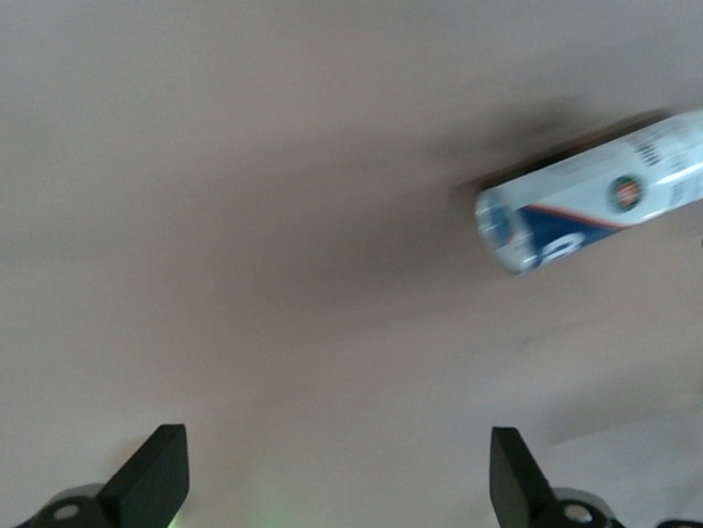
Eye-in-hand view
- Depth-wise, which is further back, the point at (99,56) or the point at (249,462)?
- The point at (249,462).
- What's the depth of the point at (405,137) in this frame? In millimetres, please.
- 397 millimetres.
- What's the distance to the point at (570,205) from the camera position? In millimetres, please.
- 385 millimetres.
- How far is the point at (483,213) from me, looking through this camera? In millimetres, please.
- 420 millimetres.
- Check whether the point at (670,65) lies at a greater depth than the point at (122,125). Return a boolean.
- True
